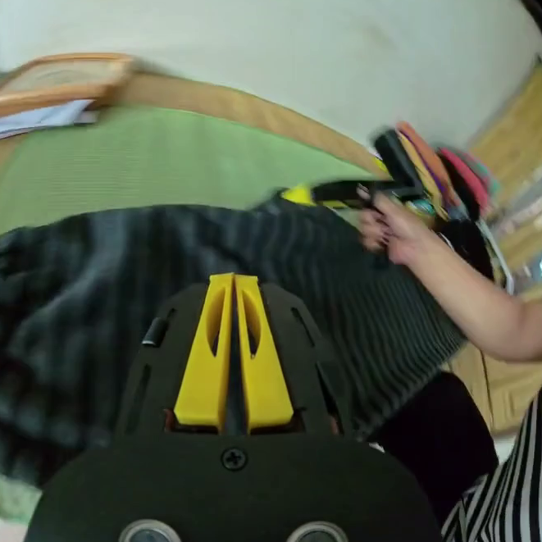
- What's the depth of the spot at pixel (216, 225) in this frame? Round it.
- 0.26 m
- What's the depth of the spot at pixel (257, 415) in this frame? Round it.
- 0.06 m
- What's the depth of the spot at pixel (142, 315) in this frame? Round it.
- 0.17 m
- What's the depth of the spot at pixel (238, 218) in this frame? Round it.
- 0.28 m
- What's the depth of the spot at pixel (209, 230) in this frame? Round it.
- 0.26 m
